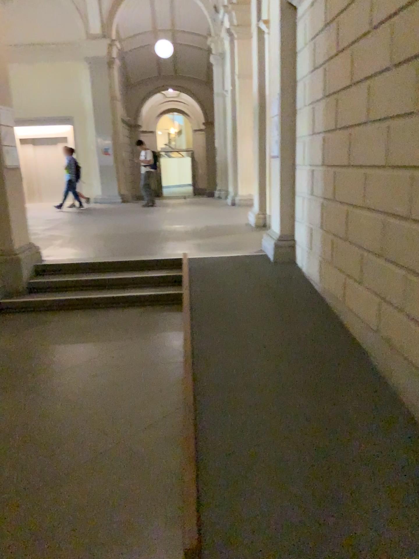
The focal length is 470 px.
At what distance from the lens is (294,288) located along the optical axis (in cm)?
455

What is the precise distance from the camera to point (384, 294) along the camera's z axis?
9.51 ft

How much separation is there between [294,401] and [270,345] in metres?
0.73

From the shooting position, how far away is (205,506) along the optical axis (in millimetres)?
2062

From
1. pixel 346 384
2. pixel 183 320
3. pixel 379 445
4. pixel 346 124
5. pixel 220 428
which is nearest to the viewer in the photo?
pixel 379 445

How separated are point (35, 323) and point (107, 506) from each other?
288cm

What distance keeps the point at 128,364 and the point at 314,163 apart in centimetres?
245

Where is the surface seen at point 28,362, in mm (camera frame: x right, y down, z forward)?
(-1445, 714, 3738)

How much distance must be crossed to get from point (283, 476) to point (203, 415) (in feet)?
2.07

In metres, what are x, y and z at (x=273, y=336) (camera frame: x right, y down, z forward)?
(0.50, 0.49, 3.60)

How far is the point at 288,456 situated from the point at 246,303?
1996 mm

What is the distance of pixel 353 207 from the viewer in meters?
3.36

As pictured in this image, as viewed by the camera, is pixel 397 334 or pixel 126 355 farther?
pixel 126 355

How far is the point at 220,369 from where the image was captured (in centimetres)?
318

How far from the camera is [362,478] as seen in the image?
86.1 inches

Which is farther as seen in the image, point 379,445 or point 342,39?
point 342,39

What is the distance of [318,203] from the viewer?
13.9 ft

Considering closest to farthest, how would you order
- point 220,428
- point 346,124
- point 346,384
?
1. point 220,428
2. point 346,384
3. point 346,124

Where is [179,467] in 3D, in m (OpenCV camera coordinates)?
(-0.15, 0.99, 2.38)

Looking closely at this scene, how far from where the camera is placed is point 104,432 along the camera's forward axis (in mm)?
2738

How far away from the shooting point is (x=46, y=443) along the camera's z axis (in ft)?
8.71

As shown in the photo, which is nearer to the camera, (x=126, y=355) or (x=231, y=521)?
(x=231, y=521)

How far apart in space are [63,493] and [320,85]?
3.63 metres
